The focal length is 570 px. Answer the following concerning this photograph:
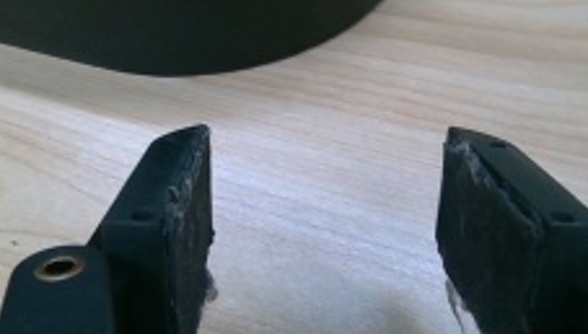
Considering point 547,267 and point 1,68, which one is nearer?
point 547,267

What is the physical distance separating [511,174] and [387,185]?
0.192ft

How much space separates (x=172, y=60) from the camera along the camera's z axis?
0.15 m

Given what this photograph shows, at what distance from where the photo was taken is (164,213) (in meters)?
0.07

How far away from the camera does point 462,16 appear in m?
0.17

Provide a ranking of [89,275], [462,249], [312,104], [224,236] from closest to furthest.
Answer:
[89,275] < [462,249] < [224,236] < [312,104]

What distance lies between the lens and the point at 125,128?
14.9 cm

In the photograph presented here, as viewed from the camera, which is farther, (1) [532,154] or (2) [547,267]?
(1) [532,154]

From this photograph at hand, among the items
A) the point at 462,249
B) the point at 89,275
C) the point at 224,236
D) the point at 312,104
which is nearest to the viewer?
the point at 89,275

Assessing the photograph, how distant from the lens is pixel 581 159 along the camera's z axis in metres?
0.14

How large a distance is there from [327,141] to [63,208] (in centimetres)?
6.8

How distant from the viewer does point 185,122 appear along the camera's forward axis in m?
0.15

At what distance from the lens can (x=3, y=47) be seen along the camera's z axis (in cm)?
16.6

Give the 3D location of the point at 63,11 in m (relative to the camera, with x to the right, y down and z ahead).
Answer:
(-0.060, -0.041, 0.144)

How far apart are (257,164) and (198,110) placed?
25mm

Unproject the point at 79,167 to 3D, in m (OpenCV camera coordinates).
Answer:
(-0.055, 0.000, 0.143)

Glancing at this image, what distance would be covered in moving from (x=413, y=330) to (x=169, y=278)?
67mm

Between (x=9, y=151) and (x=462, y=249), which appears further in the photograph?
(x=9, y=151)

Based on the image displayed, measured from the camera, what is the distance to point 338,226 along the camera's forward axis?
13.3 cm

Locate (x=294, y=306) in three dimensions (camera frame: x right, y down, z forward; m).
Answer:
(0.000, 0.030, 0.123)

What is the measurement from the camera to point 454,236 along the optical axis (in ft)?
0.31

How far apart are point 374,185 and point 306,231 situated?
2.1 centimetres
